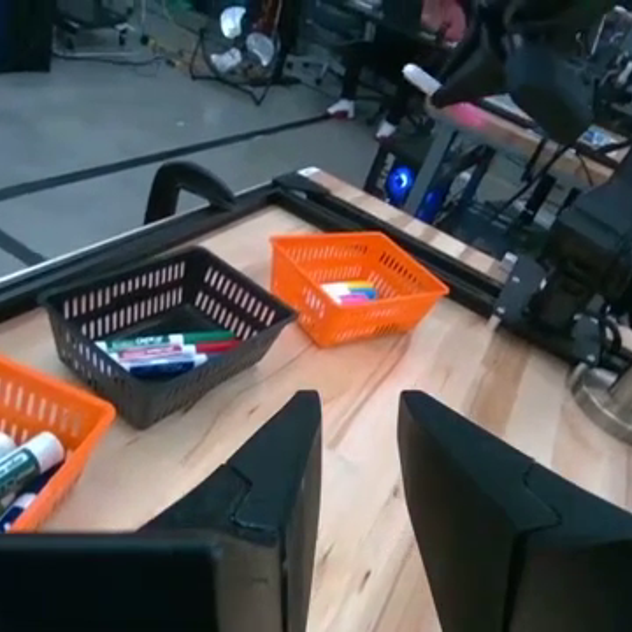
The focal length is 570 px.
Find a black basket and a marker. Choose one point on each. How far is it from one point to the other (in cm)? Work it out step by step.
Black basket: pixel (181, 292), depth ≈ 48.0 cm
Marker: pixel (37, 455), depth ≈ 29.3 cm
Gap across the image ≈ 9.9 cm
Depth gap = 48.0 − 29.3 = 18.7 cm
Distance = √(gap across the image² + depth gap²) = √(9.9² + 18.7²) = 21.2 cm
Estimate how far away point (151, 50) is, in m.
4.168
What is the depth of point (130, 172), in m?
2.625
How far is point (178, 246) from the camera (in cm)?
57.2
